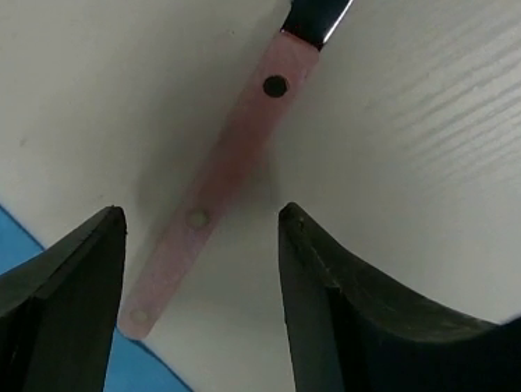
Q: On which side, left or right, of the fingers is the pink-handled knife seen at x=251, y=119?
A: Right.
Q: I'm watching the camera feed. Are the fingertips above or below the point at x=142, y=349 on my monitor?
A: Above.
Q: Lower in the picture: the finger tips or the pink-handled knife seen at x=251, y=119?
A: The finger tips.
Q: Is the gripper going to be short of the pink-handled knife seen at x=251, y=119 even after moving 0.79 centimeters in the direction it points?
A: Yes.
